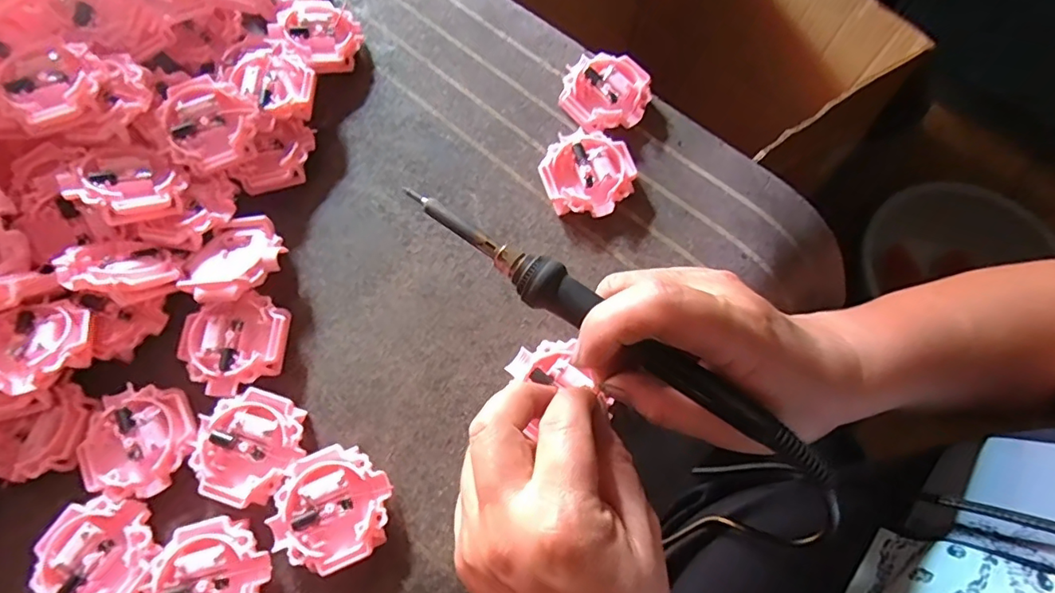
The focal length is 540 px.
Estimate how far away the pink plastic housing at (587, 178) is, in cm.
31.4
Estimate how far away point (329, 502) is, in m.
0.248
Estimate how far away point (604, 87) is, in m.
0.327
